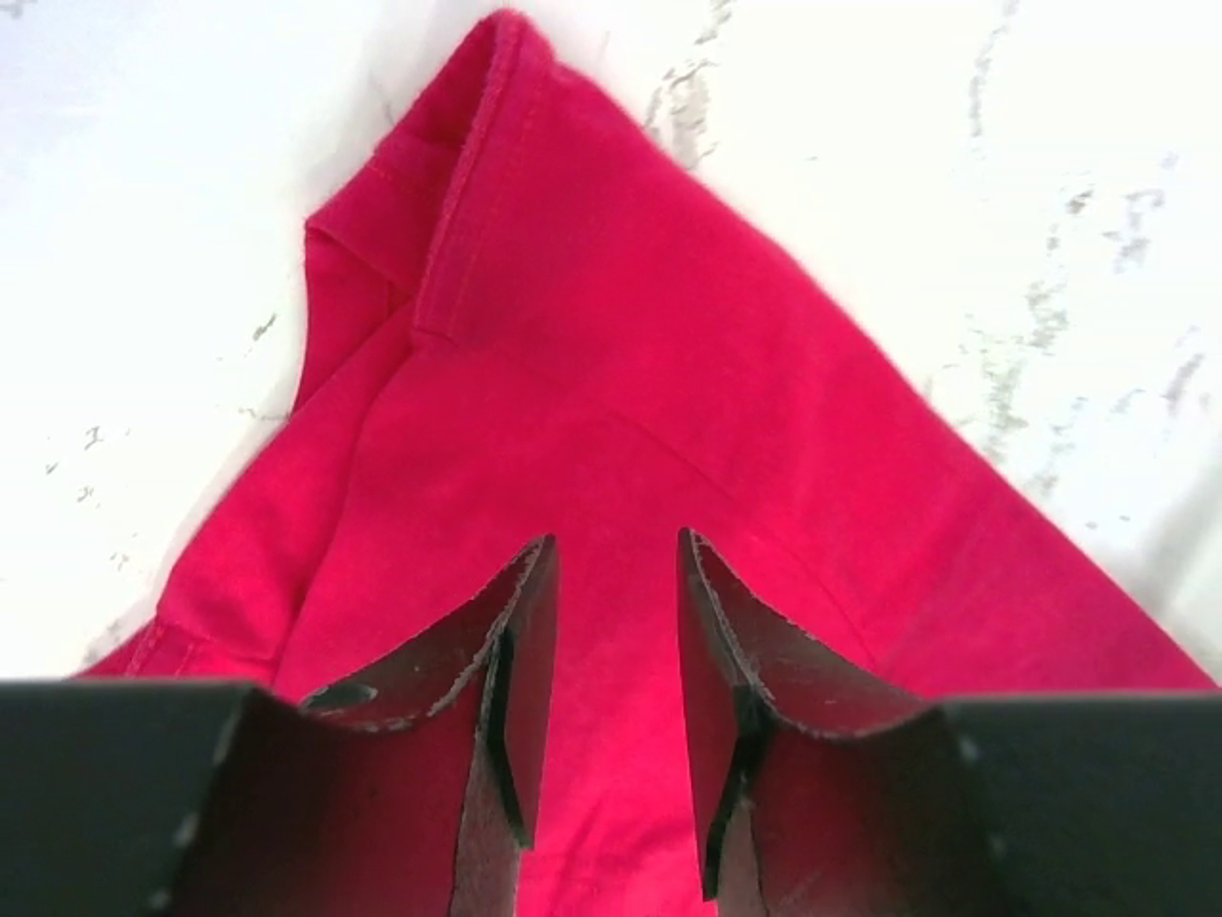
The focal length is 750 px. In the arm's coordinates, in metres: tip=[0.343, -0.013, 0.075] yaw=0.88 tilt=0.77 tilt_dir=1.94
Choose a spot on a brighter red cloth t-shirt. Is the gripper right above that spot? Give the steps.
Brighter red cloth t-shirt: pixel (558, 344)
Spot straight below the gripper: (529, 493)
Gap right in the image ≈ 0.004 m
Gap up in the image ≈ 0.039 m
Image right, in the arm's axes = (cos(yaw), sin(yaw)) = (cos(0.88), sin(0.88)) = (0.637, 0.771)
Image up, in the arm's axes = (-sin(yaw), cos(yaw)) = (-0.771, 0.637)
Move = gap right × image right + gap up × image up = 0.004 × (0.637, 0.771) + 0.039 × (-0.771, 0.637) = (-0.028, 0.028) m
Target = tip + move = (0.343, -0.013) + (-0.028, 0.028) = (0.315, 0.015) m
Length of the move = √((-0.028)² + 0.028²) = 0.040 m
Lined up (within 0.02 m)? 0.040 ≥ 0.02, so no
